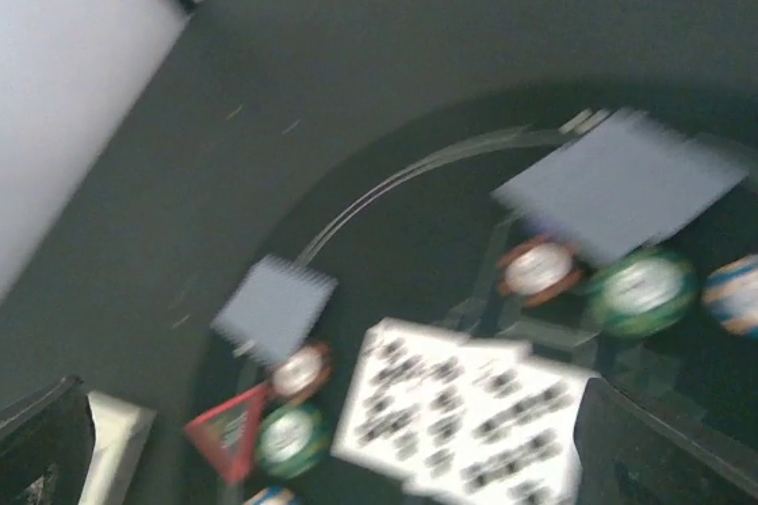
Query: Asked which side of the red triangle marker seen at [224, 429] the playing card seen at [512, 479] is on, which answer would be a lie, left or right? Return JSON.
Result: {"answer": "left"}
Query: Suppose a camera move to centre the red triangle marker seen at [224, 429] is too large. Which side of centre will the red triangle marker seen at [224, 429] end up on, right or left? Return JSON.
Result: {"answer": "right"}
